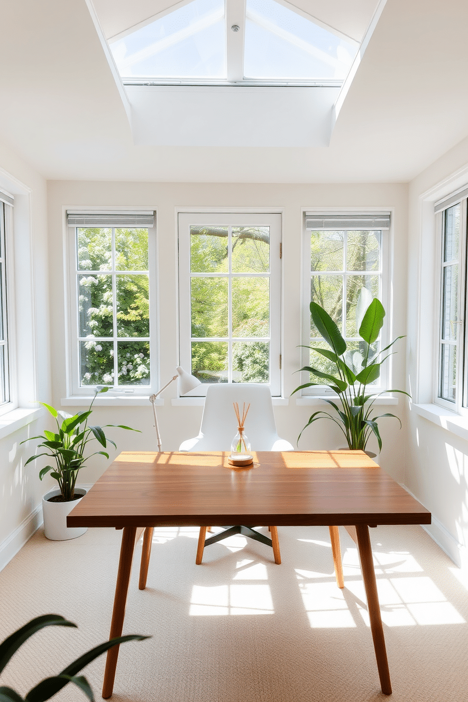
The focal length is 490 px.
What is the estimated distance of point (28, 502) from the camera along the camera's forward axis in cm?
323

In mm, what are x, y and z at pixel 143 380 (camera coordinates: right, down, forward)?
(-713, 233, 3882)

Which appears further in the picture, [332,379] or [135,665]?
[332,379]

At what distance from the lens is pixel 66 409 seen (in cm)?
379

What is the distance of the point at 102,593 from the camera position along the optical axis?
248 cm

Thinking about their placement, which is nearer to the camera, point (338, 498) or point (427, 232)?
point (338, 498)

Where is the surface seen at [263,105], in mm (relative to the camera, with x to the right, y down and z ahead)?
(177, -1467, 2984)

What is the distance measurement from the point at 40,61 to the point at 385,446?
3.25m

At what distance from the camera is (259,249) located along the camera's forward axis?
384 cm

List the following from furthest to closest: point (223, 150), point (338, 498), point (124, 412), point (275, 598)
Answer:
point (124, 412) → point (223, 150) → point (275, 598) → point (338, 498)

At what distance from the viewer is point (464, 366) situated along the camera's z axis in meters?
3.04

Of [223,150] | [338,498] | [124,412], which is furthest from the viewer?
[124,412]

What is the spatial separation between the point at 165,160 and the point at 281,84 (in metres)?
0.85

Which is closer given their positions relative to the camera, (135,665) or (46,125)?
(135,665)

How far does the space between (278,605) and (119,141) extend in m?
2.69

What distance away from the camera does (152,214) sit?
3.77m

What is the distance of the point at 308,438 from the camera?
3779 mm

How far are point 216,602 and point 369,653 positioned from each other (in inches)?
29.7

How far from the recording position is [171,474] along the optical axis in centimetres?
218

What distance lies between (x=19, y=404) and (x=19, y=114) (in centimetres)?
183

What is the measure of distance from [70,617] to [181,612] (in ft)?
1.68

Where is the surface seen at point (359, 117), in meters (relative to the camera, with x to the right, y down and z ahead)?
(0.66, -1.22, 2.60)

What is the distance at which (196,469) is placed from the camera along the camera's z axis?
2283 mm
